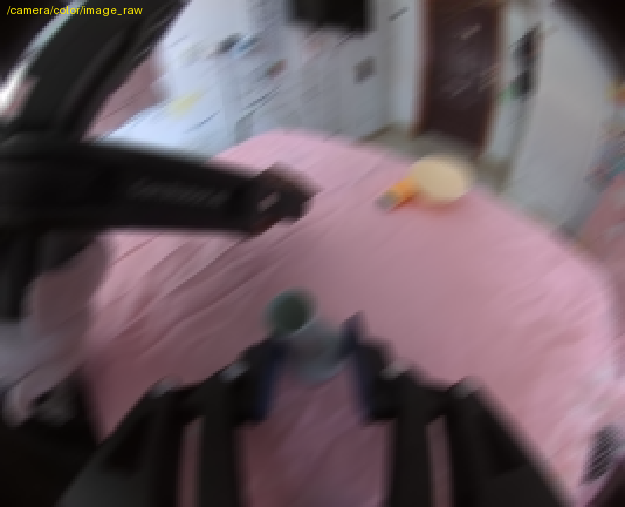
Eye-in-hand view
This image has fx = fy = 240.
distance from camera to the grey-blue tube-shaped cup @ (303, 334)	8.3 cm
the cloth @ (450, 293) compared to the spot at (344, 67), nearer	the cloth @ (450, 293)
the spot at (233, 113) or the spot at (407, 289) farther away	the spot at (233, 113)
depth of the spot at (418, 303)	14.0 cm
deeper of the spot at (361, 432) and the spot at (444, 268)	the spot at (444, 268)
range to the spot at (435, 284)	14.7 cm
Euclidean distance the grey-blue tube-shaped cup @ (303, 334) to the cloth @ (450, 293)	11.3 cm
